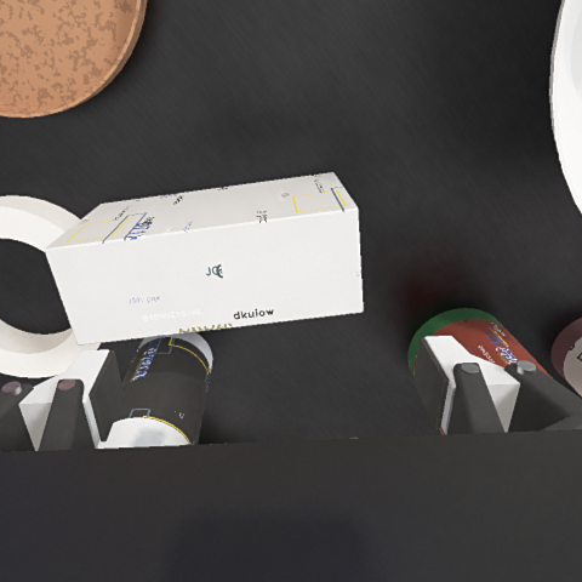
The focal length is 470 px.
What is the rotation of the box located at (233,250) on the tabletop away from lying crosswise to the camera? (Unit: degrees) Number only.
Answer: 6
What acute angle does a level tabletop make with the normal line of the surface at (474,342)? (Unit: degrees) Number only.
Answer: 0
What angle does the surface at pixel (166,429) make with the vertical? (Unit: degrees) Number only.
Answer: 0
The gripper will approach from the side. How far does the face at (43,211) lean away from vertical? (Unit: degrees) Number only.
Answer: 1
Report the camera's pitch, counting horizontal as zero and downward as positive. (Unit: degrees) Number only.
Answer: 65
